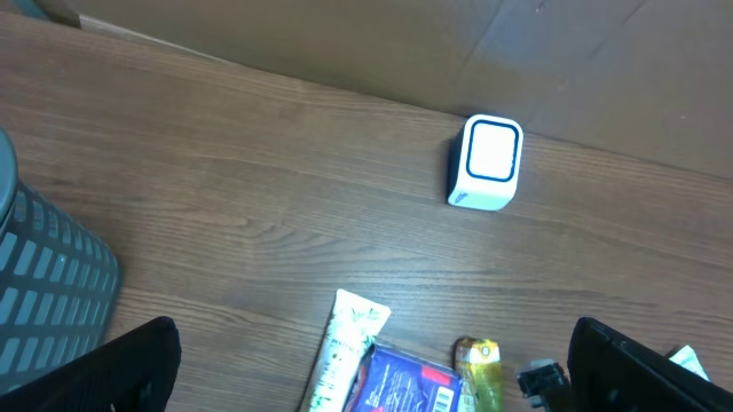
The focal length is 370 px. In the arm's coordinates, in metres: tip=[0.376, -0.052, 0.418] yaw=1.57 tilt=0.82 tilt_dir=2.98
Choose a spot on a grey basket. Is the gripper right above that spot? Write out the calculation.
Grey basket: at (60, 268)
Spot straight below the gripper: (311, 338)
Offset right in the picture ≈ -0.235 m
Offset up in the picture ≈ 0.058 m
Picture right, in the arm's axes = (cos(yaw), sin(yaw)) = (cos(1.57), sin(1.57)) = (0.001, 1.000)
Picture up, in the arm's axes = (-sin(yaw), cos(yaw)) = (-1.000, 0.001)
Move = offset right × picture right + offset up × picture up = -0.235 × (0.001, 1.000) + 0.058 × (-1.000, 0.001) = (-0.058, -0.235) m
New position = tip + move = (0.376, -0.052) + (-0.058, -0.235) = (0.318, -0.287) m
Length of the move = √((-0.058)² + (-0.235)²) = 0.242 m
Lined up (within 0.02 m)? 0.242 ≥ 0.02, so no
